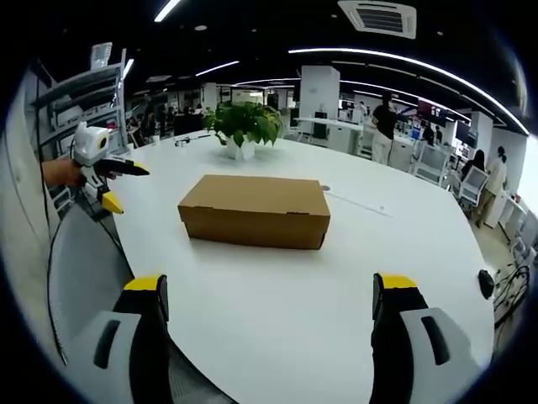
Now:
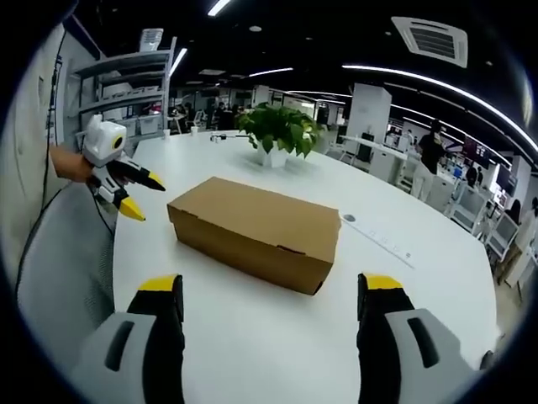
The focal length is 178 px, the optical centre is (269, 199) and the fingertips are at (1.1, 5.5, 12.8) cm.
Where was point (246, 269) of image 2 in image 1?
[257, 243]
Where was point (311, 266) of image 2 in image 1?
[314, 223]
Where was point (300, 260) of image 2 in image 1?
[305, 220]
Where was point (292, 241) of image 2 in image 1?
[295, 207]
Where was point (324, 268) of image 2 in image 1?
[324, 221]
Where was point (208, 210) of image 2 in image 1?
[219, 201]
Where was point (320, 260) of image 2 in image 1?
[321, 216]
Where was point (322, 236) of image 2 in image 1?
[314, 200]
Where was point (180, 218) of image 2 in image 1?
[192, 215]
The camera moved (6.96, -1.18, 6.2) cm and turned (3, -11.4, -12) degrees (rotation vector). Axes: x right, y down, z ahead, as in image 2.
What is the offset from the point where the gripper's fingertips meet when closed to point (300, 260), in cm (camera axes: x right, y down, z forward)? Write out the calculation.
Match in image 1: (305, 220)
Lens distortion: small
Without the rotation = (305, 220) rotated by (-3, 11.4, 12) degrees = (337, 242)
Parallax in x = 337 - 300 = 37 px
Pixels from centre = 337 - 269 = 68 px
Depth = (focal length · move right - pixels from centre · move ahead) / parallax = (178 · 6.96 - 68 · 6.2) / 37 = (1238.88 - 421.6) / 37 = 817.28 / 37 = 22.1 cm
Right of the camera ≈ 4.0 cm
Down from the camera ≈ 8.1 cm
From the fingertips = (right, down, depth) - fingertips = (4.0, 8.1, 22.1) - (1.1, 5.5, 12.8) = (2.9, 2.6, 9.3) cm
If I closed now, would that point be between the fingertips? no
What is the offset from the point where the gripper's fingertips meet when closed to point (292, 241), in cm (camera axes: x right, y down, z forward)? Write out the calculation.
Match in image 1: (295, 207)
Lens distortion: small
Without the rotation = (295, 207) rotated by (-3, 11.4, 12) degrees = (329, 226)
Parallax in x = 329 - 292 = 37 px
Pixels from centre = 329 - 269 = 60 px
Depth = (focal length · move right - pixels from centre · move ahead) / parallax = (178 · 6.96 - 60 · 6.2) / 37 = (1238.88 - 372) / 37 = 866.88 / 37 = 23.4 cm
Right of the camera ≈ 3.1 cm
Down from the camera ≈ 5.7 cm
From the fingertips = (right, down, depth) - fingertips = (3.1, 5.7, 23.4) - (1.1, 5.5, 12.8) = (2.0, 0.2, 10.6) cm
If I closed now, would that point be between the fingertips? no
